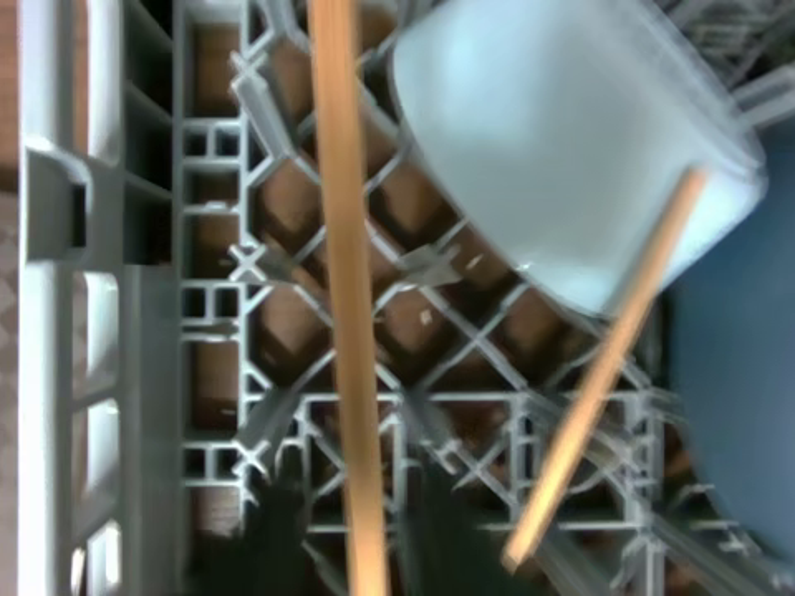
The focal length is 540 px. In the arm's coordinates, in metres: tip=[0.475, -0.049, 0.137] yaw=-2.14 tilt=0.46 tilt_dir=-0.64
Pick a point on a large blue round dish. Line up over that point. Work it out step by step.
Large blue round dish: at (785, 366)
Going straight down, the gripper lands at: (357, 388)
Offset right in the image ≈ 0.126 m
Offset up in the image ≈ 0.016 m
Image right, in the arm's axes = (cos(yaw), sin(yaw)) = (cos(-2.14), sin(-2.14)) = (-0.539, -0.842)
Image up, in the arm's axes = (-sin(yaw), cos(yaw)) = (0.842, -0.539)
Move = offset right · image right + offset up · image up = 0.126 · (-0.539, -0.842) + 0.016 · (0.842, -0.539) = (-0.054, -0.115) m
Target = tip + move = (0.475, -0.049) + (-0.054, -0.115) = (0.421, -0.164) m
Length of the move = √((-0.054)² + (-0.115)²) = 0.127 m
Already lined up (within 0.02 m)? 0.127 ≥ 0.02, so no
